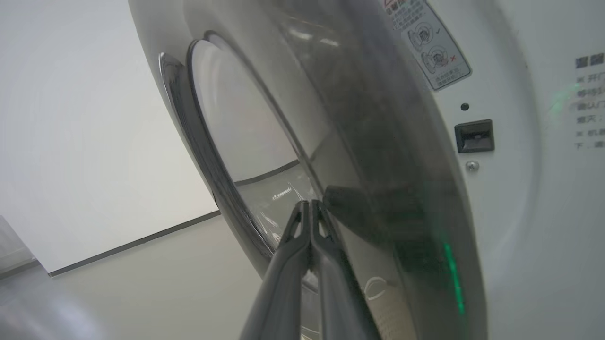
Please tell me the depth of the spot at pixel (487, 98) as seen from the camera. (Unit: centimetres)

13 centimetres

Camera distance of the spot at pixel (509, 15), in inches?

4 inches

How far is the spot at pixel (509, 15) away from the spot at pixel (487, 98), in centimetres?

4 centimetres

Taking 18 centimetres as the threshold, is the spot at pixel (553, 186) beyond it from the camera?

No

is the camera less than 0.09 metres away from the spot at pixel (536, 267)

No

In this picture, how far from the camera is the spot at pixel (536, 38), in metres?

0.10 metres

